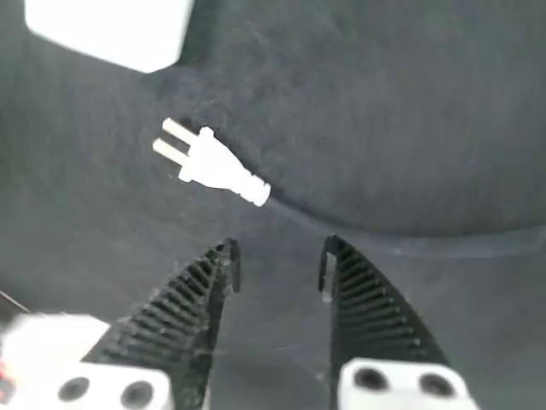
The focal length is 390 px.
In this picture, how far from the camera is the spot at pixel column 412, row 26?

140 mm

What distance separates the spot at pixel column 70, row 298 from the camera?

227 mm

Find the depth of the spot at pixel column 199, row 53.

151 mm

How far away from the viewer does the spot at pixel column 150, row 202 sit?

188 mm

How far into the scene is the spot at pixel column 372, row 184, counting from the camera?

175 mm

